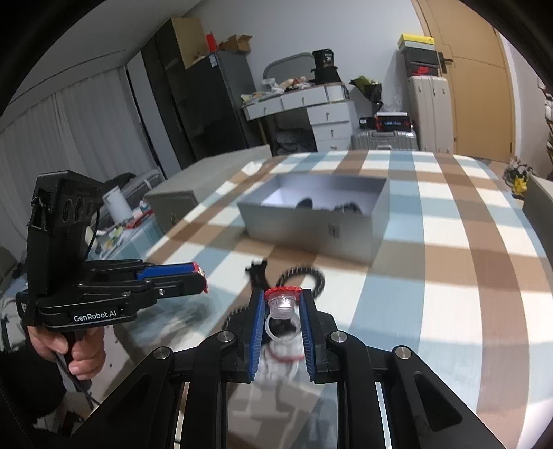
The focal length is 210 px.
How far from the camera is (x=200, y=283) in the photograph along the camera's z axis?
163 millimetres

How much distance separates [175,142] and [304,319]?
302.7 cm

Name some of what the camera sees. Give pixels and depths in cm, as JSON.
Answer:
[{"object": "counter", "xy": [449, 275], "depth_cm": 16.8}]

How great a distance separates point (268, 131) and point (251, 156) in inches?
64.51

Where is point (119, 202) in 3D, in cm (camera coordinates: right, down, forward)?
(-96.3, -22.1, 97.1)

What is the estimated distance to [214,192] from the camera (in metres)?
0.538

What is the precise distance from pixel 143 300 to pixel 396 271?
228 millimetres

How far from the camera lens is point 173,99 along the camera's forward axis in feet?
6.378

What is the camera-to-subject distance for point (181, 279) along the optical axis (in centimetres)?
15.2

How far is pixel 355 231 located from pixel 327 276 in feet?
0.187

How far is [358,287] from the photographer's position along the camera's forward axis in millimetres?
197

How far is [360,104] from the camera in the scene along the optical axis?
1580mm

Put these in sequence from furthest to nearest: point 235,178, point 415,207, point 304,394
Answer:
point 235,178 > point 415,207 > point 304,394

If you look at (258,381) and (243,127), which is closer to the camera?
(258,381)

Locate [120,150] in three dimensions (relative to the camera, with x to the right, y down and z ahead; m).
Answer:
(-2.435, -1.350, 2.291)

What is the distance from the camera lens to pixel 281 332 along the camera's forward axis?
6.49 inches

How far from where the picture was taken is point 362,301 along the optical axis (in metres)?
0.184

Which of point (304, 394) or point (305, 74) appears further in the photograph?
point (305, 74)
